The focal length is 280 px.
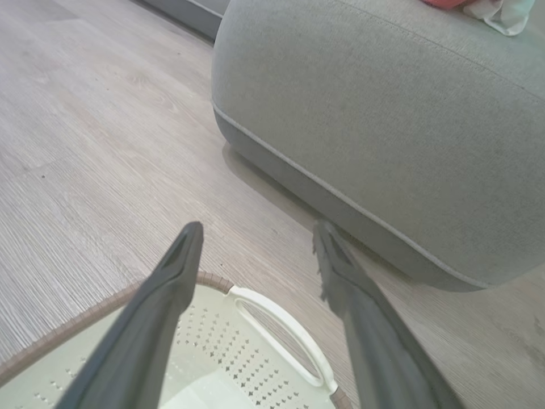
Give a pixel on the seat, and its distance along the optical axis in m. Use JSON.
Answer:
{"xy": [416, 141], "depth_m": 0.347}

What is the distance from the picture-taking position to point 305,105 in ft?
1.330

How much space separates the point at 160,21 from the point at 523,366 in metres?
1.436

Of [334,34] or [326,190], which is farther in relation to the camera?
[326,190]

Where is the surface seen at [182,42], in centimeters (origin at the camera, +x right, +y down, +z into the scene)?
(-32.2, -57.9, 95.2)

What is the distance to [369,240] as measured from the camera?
48.2 cm

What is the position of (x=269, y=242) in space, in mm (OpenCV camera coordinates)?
(-7, 69, 501)

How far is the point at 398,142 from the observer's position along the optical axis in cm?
35.9

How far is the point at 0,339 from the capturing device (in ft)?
0.985

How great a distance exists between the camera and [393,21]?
32.6 centimetres

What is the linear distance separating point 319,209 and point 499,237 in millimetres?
264

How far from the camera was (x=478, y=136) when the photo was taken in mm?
312

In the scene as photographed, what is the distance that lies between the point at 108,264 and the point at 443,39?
0.525 meters

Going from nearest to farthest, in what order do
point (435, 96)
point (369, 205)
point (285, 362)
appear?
point (285, 362) < point (435, 96) < point (369, 205)

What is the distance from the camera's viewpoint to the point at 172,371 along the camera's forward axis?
32.3cm

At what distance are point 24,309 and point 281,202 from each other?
16.93 inches

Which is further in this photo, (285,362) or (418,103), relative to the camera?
(418,103)

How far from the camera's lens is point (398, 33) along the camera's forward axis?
0.321 m
